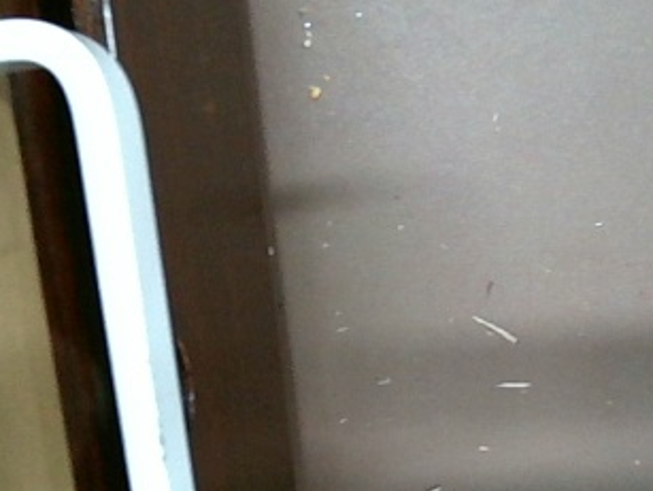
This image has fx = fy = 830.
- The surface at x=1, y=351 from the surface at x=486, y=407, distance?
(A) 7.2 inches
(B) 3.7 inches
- A
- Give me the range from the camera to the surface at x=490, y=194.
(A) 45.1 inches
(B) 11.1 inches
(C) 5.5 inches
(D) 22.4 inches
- B
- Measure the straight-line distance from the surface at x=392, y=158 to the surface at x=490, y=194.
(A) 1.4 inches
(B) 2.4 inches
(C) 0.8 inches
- A
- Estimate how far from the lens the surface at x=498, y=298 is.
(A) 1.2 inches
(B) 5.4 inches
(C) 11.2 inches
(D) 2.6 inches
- C
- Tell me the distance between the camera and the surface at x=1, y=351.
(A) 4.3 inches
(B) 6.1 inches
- B
